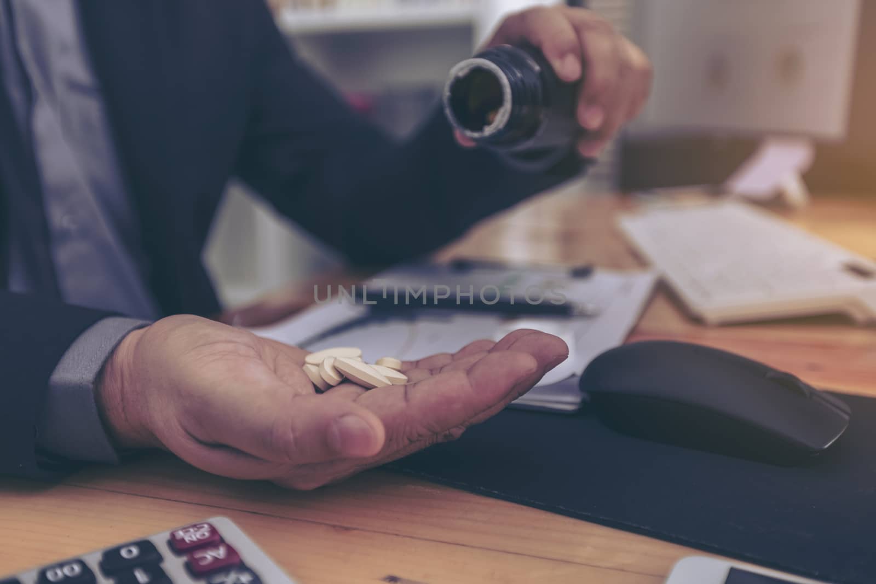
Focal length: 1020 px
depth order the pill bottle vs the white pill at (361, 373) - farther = pill bottle
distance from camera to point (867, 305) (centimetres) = 54.1
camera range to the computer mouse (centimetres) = 36.8
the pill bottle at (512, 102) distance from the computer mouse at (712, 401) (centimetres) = 16.6
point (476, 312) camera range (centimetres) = 54.7
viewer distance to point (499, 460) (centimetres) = 36.9
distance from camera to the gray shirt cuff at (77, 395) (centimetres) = 36.4
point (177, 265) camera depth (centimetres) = 67.5
